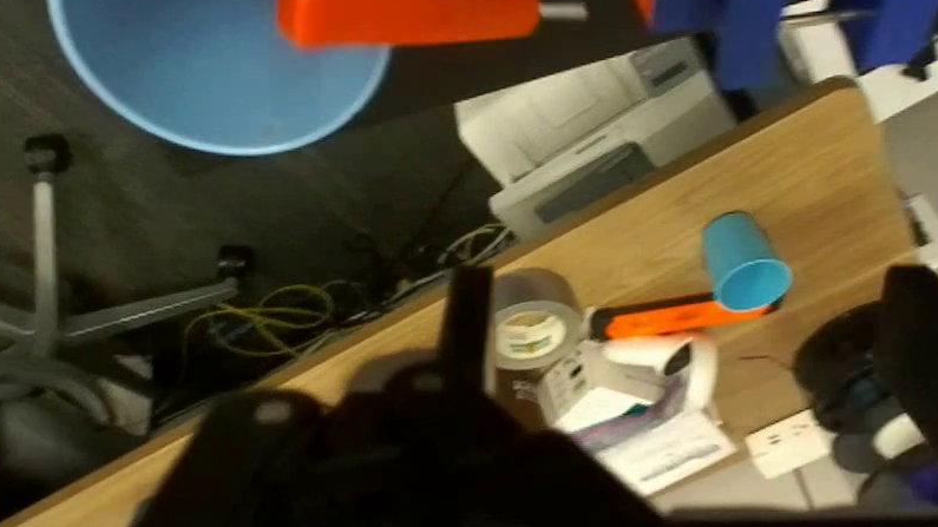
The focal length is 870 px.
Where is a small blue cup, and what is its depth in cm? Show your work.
Pixel: (748, 271)
Edges: (710, 224), (767, 305)
Span in the image = sqrt((767 - 710)**2 + (305 - 224)**2) = 99 px
Physical span ~ 10.0 cm
Distance = focal length * physical span / span in the image = 870 * 10.0 / 99 = 87.9 cm
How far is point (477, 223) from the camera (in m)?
1.782
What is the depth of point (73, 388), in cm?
134.2
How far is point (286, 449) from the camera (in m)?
0.102
